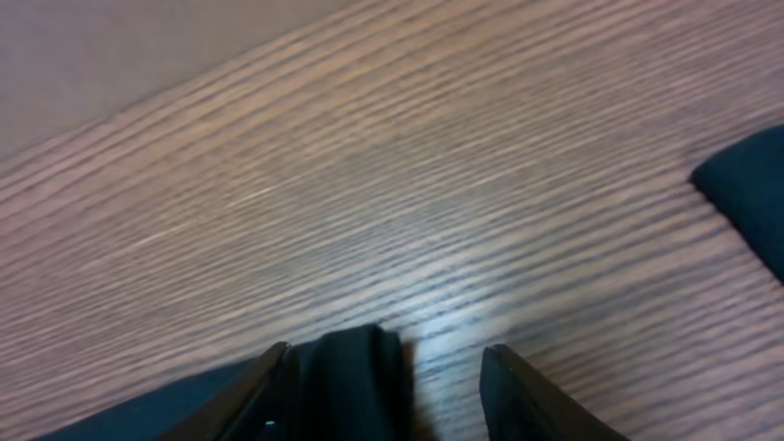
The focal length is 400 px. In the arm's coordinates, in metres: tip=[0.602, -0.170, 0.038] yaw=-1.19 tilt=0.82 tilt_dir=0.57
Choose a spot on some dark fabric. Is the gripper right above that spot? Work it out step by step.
Dark fabric: pixel (739, 178)
Spot straight below the gripper: (411, 367)
Offset right in the image ≈ 0.107 m
Offset up in the image ≈ 0.058 m
Image right, in the arm's axes = (cos(yaw), sin(yaw)) = (cos(-1.19), sin(-1.19)) = (0.372, -0.928)
Image up, in the arm's axes = (-sin(yaw), cos(yaw)) = (0.928, 0.372)
Move = offset right × image right + offset up × image up = 0.107 × (0.372, -0.928) + 0.058 × (0.928, 0.372) = (0.094, -0.078) m
New position = tip + move = (0.602, -0.170) + (0.094, -0.078) = (0.696, -0.248) m
Length of the move = √(0.094² + (-0.078)²) = 0.122 m
Lined up (within 0.02 m)? 0.122 ≥ 0.02, so no
